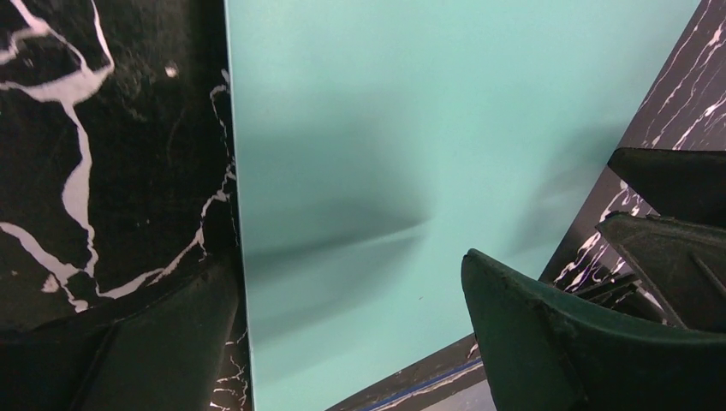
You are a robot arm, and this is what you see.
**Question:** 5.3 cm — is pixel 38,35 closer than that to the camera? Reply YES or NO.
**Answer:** NO.

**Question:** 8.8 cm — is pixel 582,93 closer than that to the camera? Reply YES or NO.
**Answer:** NO.

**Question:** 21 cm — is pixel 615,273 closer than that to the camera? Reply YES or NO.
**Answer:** NO.

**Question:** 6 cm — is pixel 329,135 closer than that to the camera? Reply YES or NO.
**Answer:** NO.

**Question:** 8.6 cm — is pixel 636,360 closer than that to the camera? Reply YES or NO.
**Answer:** YES.

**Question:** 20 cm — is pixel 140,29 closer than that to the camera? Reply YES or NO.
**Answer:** YES.

